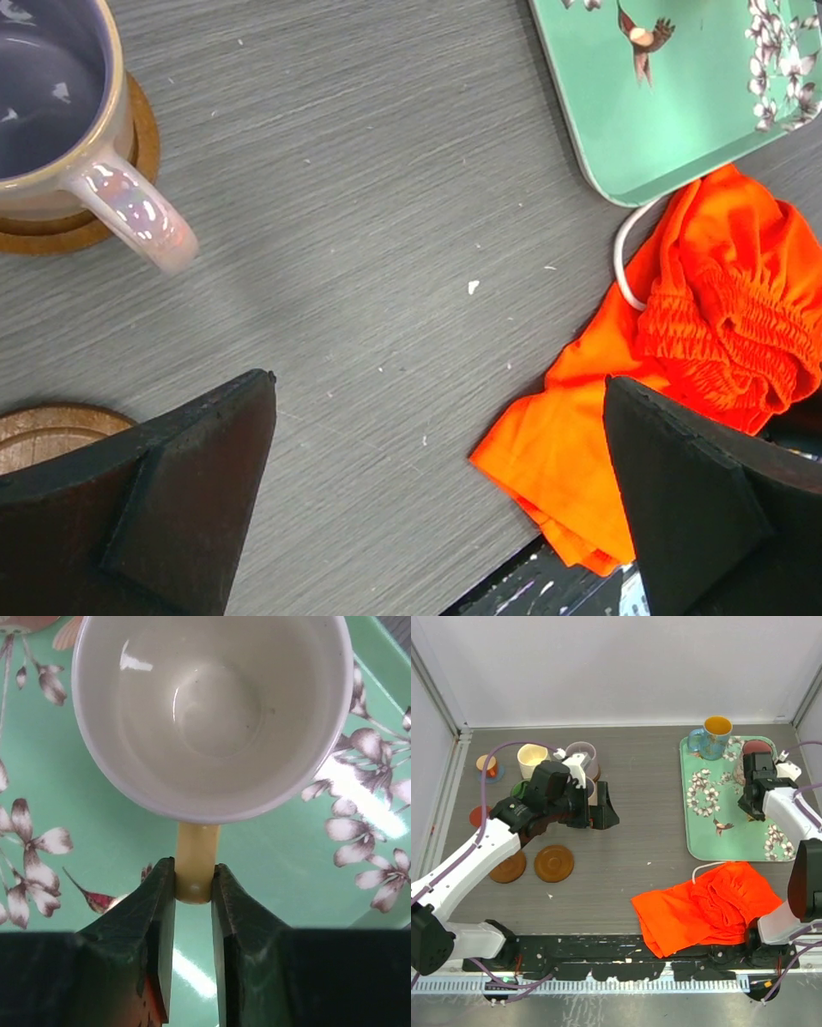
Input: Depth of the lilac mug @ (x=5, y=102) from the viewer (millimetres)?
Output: 254 millimetres
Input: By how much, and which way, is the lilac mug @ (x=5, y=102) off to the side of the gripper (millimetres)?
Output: 202 millimetres to the left
